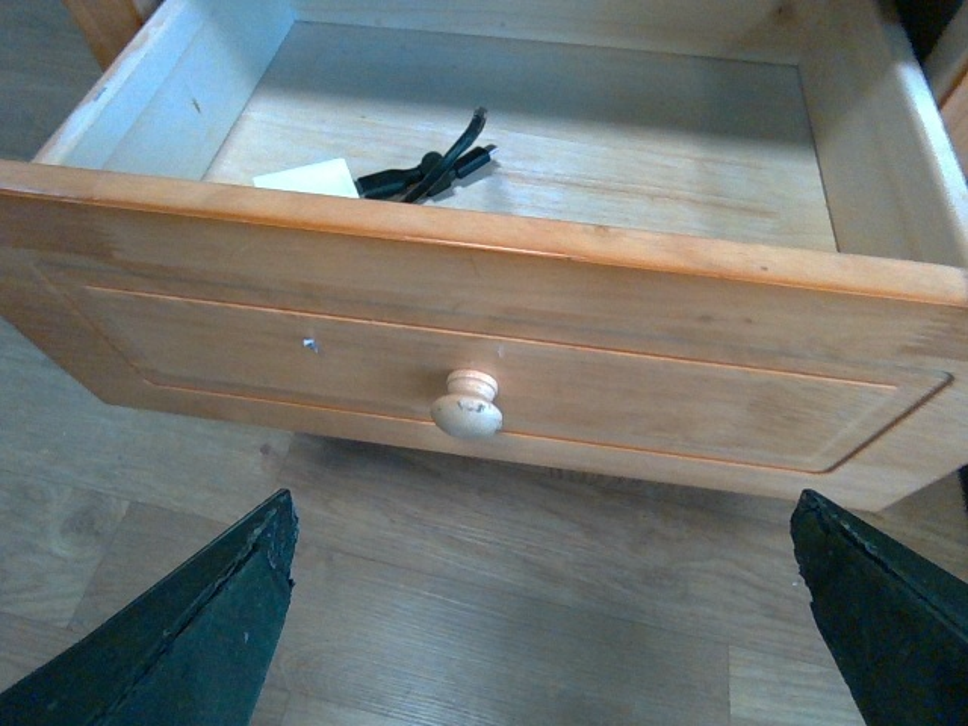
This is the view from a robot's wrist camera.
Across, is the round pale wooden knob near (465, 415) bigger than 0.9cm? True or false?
true
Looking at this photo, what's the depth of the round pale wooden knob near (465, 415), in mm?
roughly 204mm
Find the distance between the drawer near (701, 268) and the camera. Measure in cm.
roughly 15.6cm
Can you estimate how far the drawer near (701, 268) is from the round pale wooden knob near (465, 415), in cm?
roughly 8.9cm
